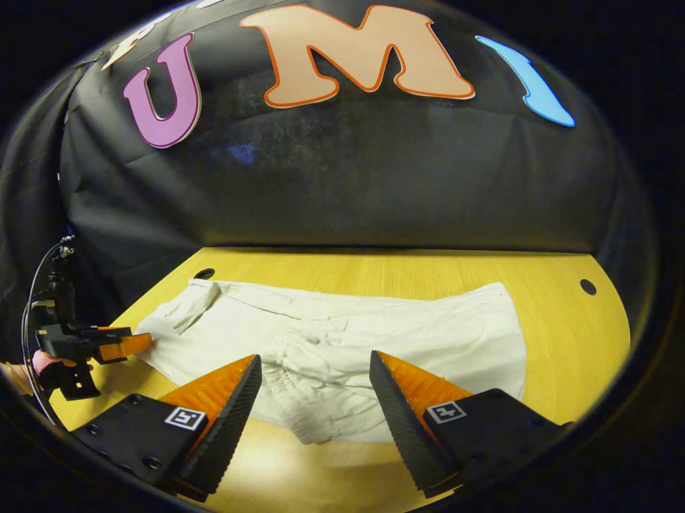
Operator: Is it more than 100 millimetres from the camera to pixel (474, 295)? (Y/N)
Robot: Y.
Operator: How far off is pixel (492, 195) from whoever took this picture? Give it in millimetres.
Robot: Approximately 345 millimetres.
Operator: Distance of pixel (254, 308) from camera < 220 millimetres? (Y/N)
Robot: N.
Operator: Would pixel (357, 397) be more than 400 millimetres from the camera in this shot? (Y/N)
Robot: N.
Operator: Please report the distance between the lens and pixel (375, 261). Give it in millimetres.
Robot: Approximately 454 millimetres.
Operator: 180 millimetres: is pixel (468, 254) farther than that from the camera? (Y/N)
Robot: Y.
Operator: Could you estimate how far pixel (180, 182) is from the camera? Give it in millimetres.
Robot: Approximately 381 millimetres.
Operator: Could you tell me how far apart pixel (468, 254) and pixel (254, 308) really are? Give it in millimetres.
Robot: Approximately 434 millimetres.
